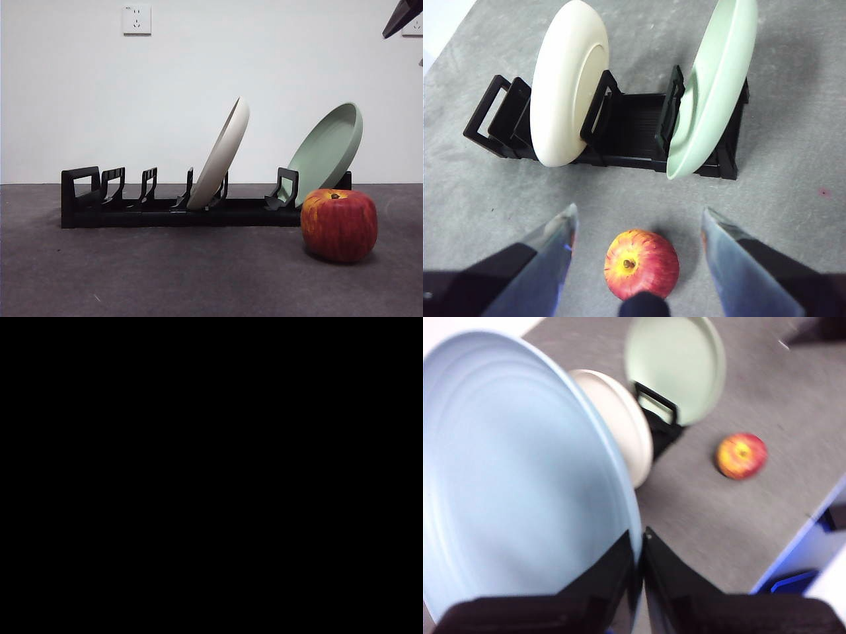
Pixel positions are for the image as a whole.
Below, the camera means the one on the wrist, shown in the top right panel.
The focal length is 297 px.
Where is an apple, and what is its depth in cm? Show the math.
Pixel: (642, 263)
Endpoints: (604, 265), (678, 261)
Apparent span = sqrt((678 - 604)**2 + (265 - 261)**2) = 74 px
Physical span ~ 7.2 cm
Distance from the camera = focal length * physical span / apparent span = 297 * 7.2 / 74 = 28.9 cm
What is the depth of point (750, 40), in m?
0.21
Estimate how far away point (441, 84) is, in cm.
73.6
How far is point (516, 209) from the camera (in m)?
0.45
